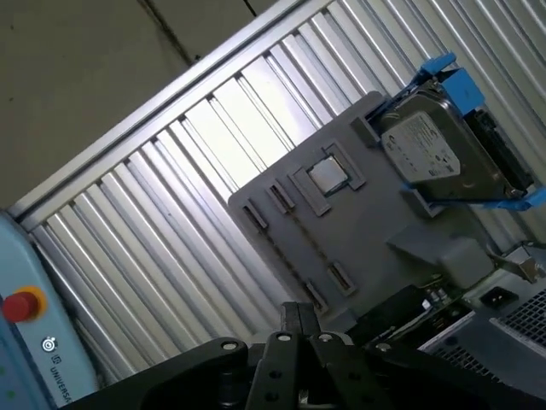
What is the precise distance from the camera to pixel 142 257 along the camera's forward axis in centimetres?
38.2

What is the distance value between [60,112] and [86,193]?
37.60 inches

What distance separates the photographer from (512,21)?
36.6cm

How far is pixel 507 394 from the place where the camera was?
80 mm

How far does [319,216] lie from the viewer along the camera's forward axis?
36.8 cm

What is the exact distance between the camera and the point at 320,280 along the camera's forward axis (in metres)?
0.371

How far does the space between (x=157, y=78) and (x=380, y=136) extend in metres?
0.988

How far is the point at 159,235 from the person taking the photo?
1.249ft

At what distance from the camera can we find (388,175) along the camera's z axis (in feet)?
1.203

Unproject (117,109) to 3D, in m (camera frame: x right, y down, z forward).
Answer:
(-0.525, -0.333, 1.124)

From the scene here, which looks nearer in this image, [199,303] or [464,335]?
[464,335]

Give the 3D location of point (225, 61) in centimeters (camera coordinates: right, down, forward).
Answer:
(-5.3, -16.4, 37.2)

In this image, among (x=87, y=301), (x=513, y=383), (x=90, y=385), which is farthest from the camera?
(x=87, y=301)

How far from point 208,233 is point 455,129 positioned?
26.2 cm

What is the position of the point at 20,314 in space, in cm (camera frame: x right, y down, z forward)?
(-25.3, 10.5, 33.2)

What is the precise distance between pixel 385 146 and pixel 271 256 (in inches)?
6.59

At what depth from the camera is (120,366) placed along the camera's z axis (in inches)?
15.23

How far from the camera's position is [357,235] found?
14.55 inches

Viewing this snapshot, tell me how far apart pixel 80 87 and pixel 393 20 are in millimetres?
1103

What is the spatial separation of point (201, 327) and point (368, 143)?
0.902 ft

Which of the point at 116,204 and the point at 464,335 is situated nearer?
the point at 464,335

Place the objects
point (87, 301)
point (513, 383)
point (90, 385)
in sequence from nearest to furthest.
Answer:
point (513, 383)
point (90, 385)
point (87, 301)
